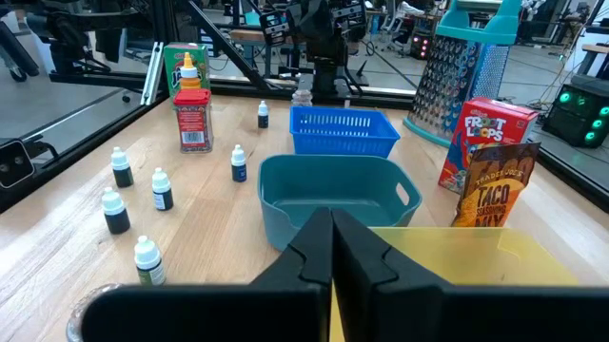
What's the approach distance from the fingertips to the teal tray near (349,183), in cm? Close to 24.3 cm.
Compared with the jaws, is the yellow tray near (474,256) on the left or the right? Going by the photo, right.
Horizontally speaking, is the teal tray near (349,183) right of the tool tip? Yes.
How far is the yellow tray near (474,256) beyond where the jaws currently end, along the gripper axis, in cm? Approximately 11.5 cm.
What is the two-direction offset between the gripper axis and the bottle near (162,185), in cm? Go 16.0 cm left and 7.5 cm down.
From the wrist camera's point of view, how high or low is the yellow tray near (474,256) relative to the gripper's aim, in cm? Jog 9.9 cm down.
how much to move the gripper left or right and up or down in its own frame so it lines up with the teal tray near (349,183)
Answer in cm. You'd move 4.5 cm right and 9.0 cm down.
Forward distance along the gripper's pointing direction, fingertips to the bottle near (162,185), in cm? Approx. 20.4 cm.
